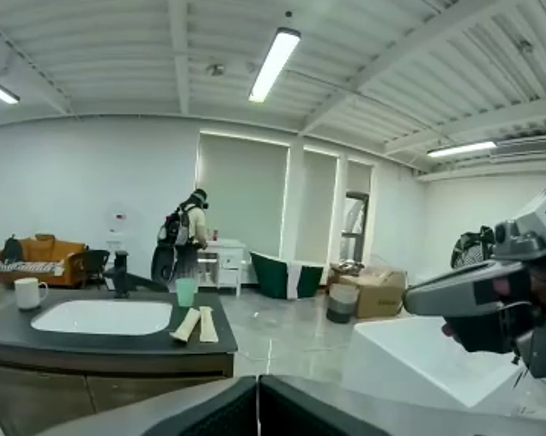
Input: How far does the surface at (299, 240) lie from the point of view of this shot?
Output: The camera is 4.21 m from the surface at (299, 240).
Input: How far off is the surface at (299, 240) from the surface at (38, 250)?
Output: Around 4.36 m.
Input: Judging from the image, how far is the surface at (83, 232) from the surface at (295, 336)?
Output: My estimate is 3.42 m.
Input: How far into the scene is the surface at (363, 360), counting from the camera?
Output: Approximately 1.00 m.
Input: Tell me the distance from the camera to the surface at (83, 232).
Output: About 2.90 m.
